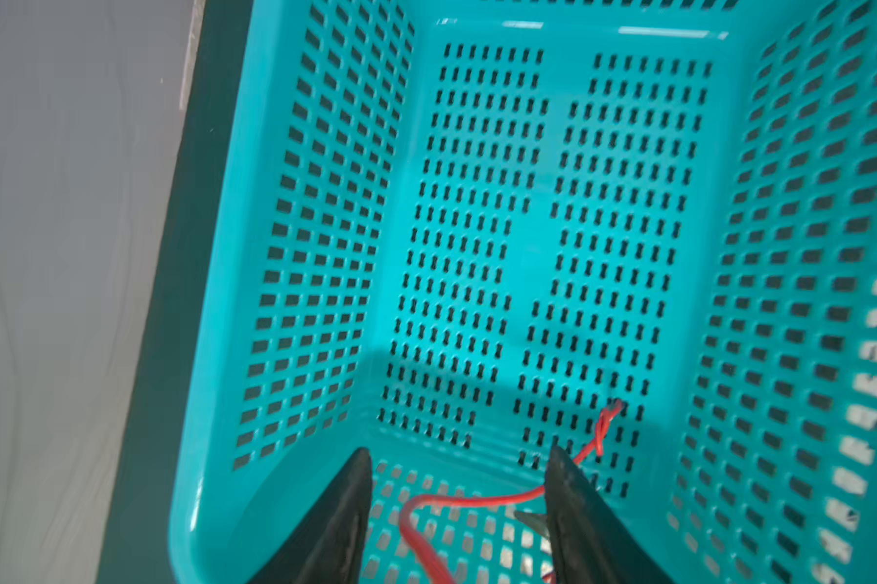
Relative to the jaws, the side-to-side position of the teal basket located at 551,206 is 64 mm to the right.
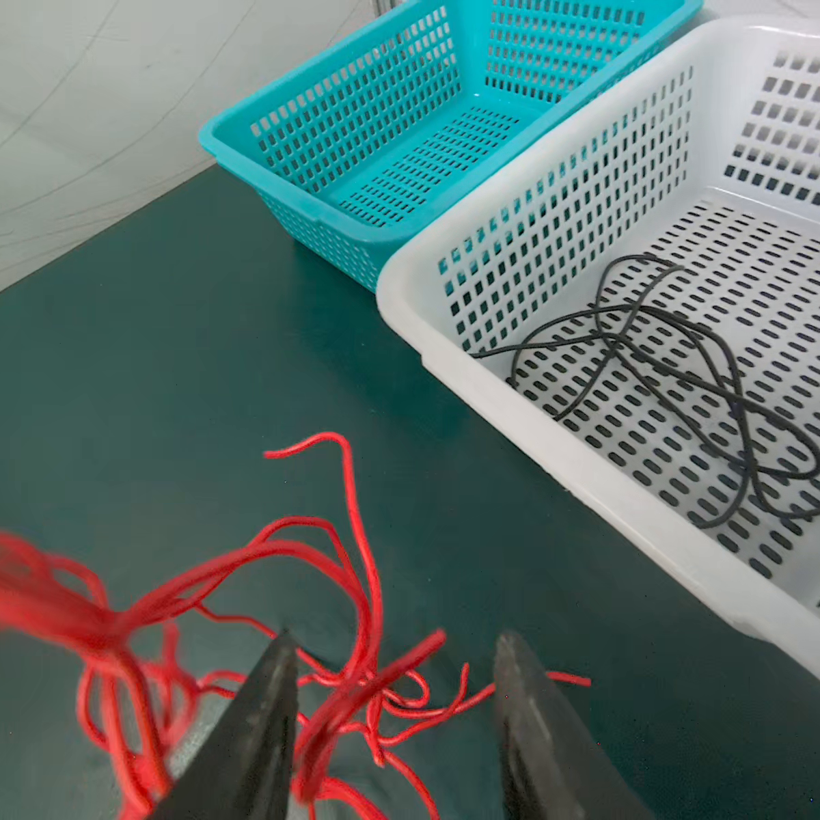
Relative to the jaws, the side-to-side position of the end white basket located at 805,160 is 295 mm to the right.
